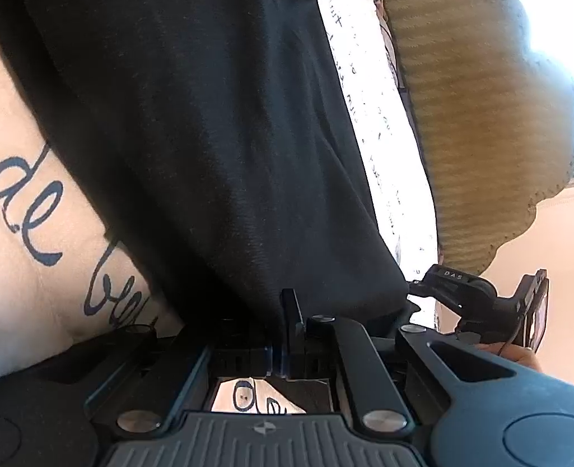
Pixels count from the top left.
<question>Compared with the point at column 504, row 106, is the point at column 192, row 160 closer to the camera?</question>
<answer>yes</answer>
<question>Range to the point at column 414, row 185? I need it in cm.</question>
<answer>approx. 71.4 cm</answer>
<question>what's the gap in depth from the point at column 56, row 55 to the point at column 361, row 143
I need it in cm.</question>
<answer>approx. 27.9 cm</answer>
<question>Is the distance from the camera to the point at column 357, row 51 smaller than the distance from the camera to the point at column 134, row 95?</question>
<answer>no</answer>
